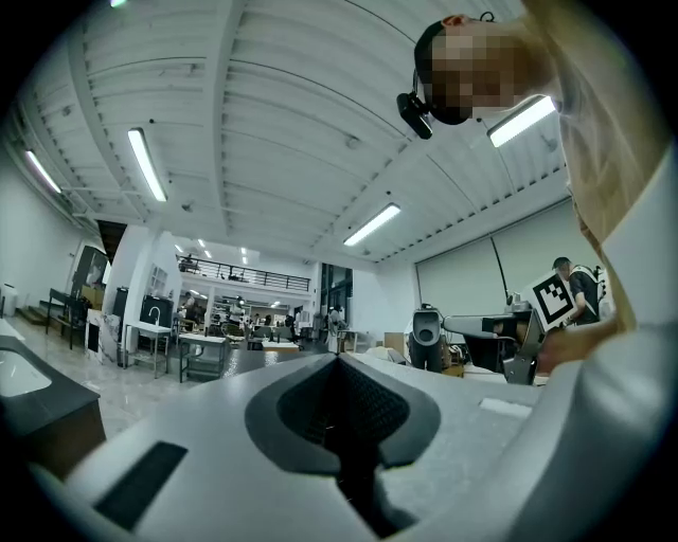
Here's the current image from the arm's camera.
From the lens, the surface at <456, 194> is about 191.2cm away.
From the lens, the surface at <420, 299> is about 308.6cm away.
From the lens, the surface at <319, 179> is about 201.4cm away.
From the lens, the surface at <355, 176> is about 194.2cm away.
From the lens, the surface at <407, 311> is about 324.8cm away.
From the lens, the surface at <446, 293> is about 261.5cm away.
